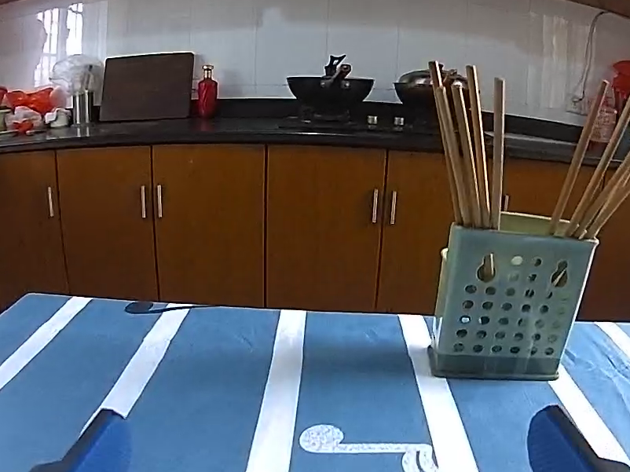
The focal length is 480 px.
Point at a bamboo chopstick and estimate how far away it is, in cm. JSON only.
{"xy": [597, 177], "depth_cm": 34.8}
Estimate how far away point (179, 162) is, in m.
1.46
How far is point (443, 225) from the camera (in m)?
1.55
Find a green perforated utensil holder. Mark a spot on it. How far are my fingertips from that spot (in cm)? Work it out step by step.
Where the fingertips would meet: at (330, 407), depth ≈ 13.1 cm
Green perforated utensil holder: at (510, 287), depth ≈ 39.4 cm
Ahead = object depth − fingertip depth = 39.4 − 13.1 = 26.3 cm
Right of the fingertips ≈ 15.3 cm
Down from the fingertips ≈ -2.9 cm
Distance = √(ahead² + right² + down²) = √(26.3² + 15.3² + (-2.9)²) = 30.6 cm
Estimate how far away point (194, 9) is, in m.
1.79
